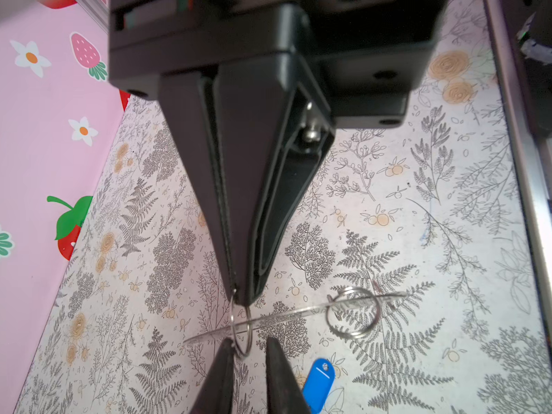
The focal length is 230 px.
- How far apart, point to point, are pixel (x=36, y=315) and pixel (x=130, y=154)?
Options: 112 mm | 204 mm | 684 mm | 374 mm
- 374 mm
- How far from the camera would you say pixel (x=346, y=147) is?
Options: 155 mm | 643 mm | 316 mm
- 316 mm
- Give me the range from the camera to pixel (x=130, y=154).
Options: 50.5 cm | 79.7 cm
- 50.5 cm
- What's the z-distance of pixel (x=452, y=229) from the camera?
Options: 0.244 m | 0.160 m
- 0.244 m
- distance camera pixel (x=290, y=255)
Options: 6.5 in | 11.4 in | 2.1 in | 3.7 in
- 11.4 in
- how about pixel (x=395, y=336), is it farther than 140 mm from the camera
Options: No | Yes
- Yes
